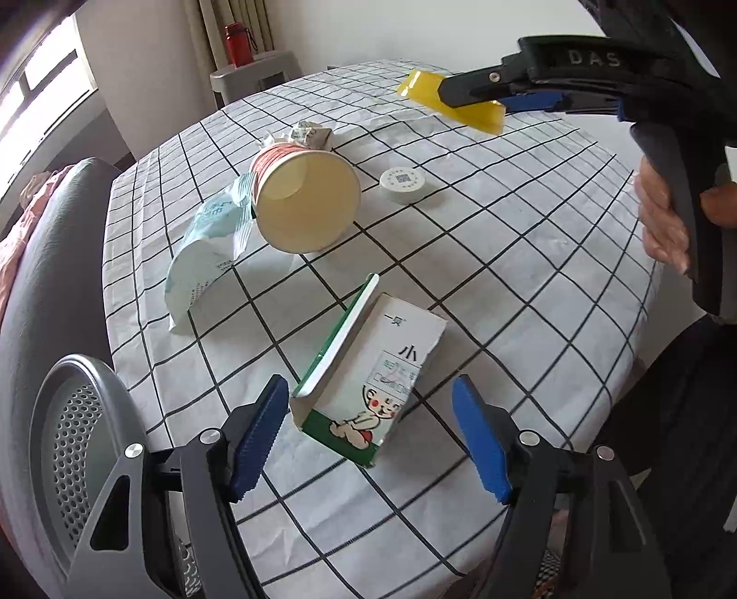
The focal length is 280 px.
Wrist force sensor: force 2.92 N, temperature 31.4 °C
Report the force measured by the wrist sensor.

The wrist sensor measures a force of 2.92 N.

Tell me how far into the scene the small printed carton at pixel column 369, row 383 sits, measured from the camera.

0.122 m

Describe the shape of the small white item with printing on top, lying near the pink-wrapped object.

It is a short, round disc.

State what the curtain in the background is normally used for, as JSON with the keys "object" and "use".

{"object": "curtain", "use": "covering a window to block light and give privacy"}

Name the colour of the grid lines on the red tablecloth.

Black, but the tablecloth is white.

